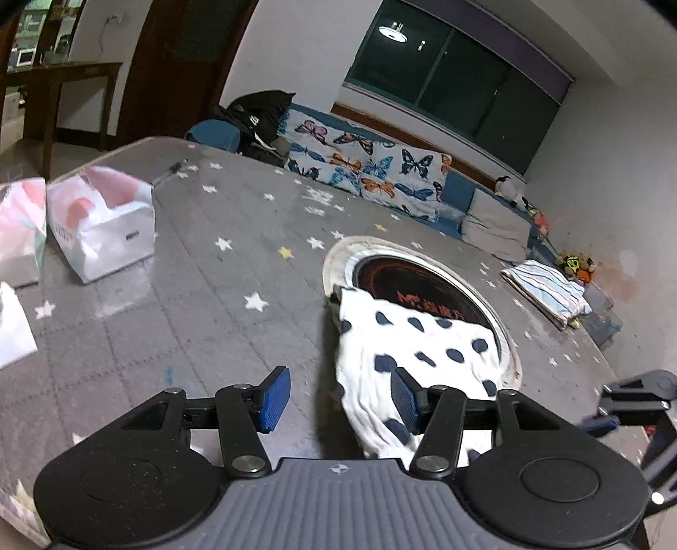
[INFO] 3D distance between point (521, 281) and point (491, 175) (meters): 2.48
[INFO] range point (256, 237) to point (268, 221) (meters): 0.06
[INFO] closer one (point (491, 175), point (521, 281)): point (521, 281)
[INFO] depth reading for point (205, 424) (meters): 0.09
[INFO] point (71, 306) depth value (meters): 0.19
